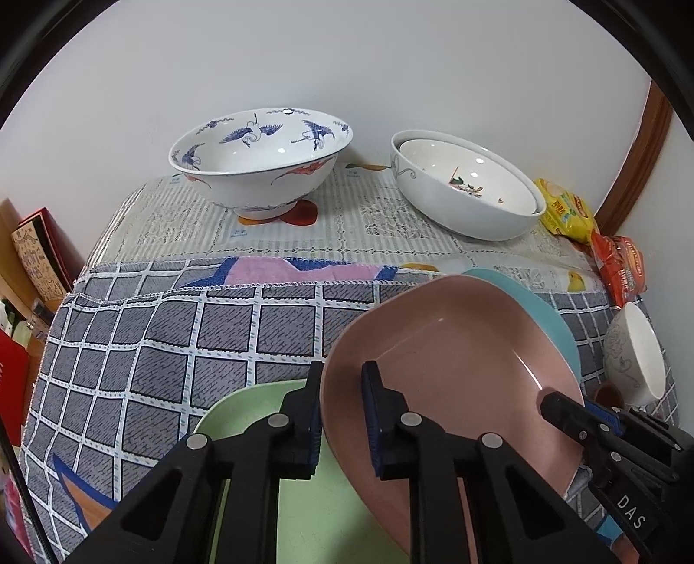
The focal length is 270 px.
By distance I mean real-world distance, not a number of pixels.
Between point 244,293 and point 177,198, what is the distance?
203 millimetres

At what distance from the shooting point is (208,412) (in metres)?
0.12

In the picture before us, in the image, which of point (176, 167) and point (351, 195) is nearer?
point (176, 167)

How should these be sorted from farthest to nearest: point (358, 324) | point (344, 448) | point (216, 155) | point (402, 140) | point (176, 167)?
1. point (402, 140)
2. point (216, 155)
3. point (176, 167)
4. point (358, 324)
5. point (344, 448)

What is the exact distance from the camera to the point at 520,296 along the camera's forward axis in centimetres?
19.5

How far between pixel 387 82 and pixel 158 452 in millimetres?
428

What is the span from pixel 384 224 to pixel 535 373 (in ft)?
0.65

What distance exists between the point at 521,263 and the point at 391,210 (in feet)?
0.52

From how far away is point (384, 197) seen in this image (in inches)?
11.80

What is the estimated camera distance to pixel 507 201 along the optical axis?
0.941ft

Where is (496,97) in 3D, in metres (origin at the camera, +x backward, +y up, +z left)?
(-0.255, 0.298, -0.224)

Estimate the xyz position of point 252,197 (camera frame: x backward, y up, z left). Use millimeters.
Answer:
(-194, 84, 73)

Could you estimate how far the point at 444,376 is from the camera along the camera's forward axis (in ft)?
0.45

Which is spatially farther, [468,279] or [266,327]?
[266,327]

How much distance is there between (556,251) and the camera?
0.29 metres

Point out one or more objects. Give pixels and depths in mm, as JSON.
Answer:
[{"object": "checked cloth", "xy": [174, 330], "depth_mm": 160}]

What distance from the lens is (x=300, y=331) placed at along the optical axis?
0.17 m

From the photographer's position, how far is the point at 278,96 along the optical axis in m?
0.25
